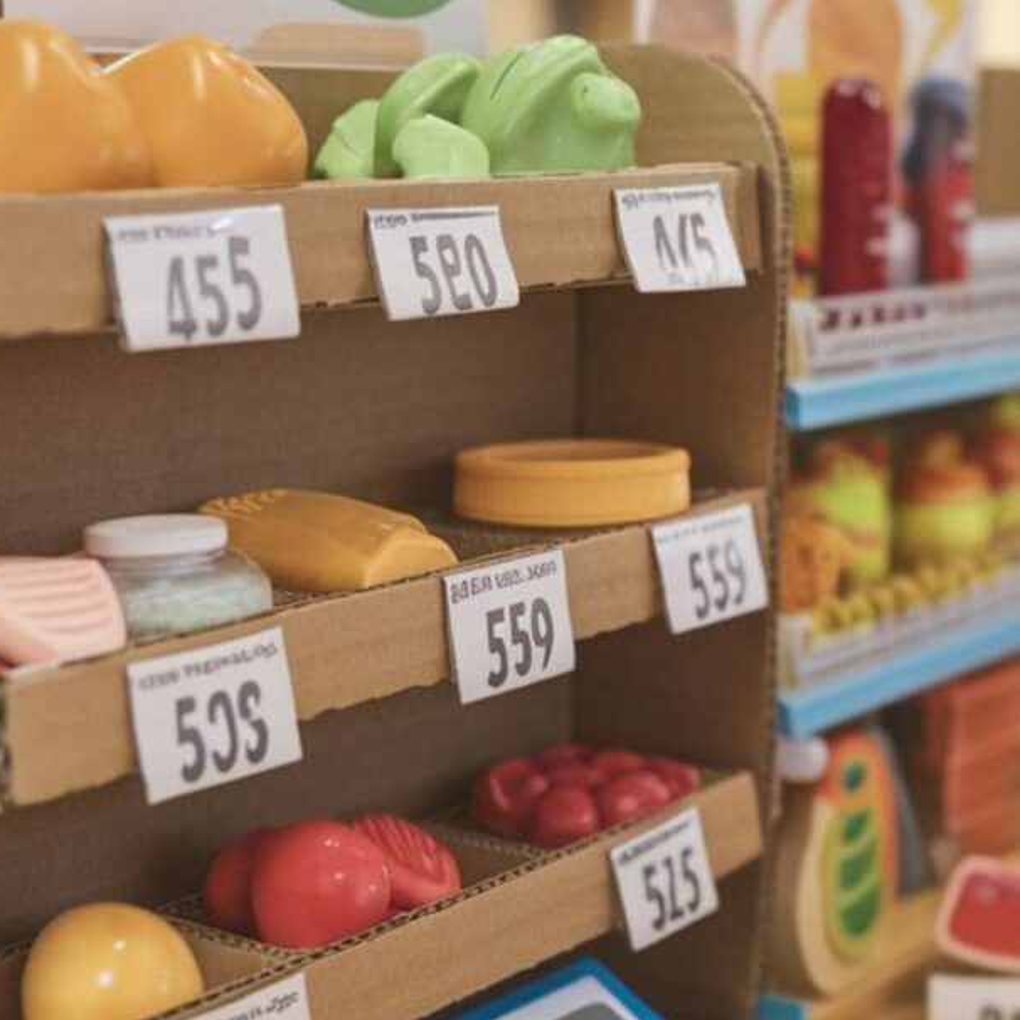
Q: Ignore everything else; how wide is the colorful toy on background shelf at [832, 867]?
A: About 0.05 m
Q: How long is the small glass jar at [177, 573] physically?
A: About 0.06 m
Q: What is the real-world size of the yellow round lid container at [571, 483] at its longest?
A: About 0.09 m
